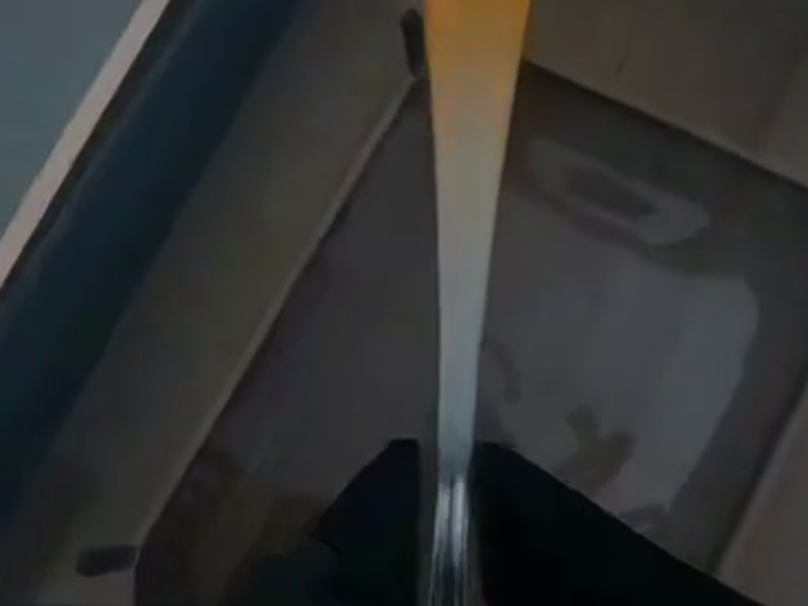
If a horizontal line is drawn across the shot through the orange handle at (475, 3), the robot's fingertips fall below it.
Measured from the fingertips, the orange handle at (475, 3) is 96 mm away.
